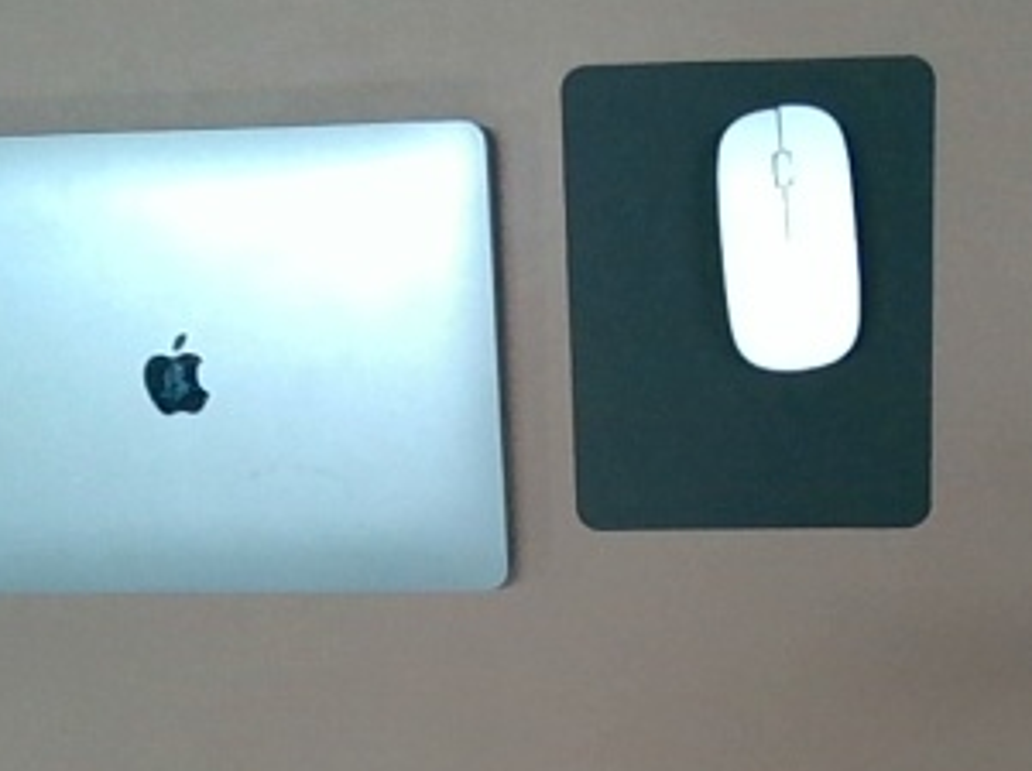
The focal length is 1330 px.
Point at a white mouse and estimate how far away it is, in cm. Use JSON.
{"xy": [786, 217], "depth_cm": 57.2}
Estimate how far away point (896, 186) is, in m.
0.588
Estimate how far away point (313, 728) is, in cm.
65.3
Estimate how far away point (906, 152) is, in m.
0.585
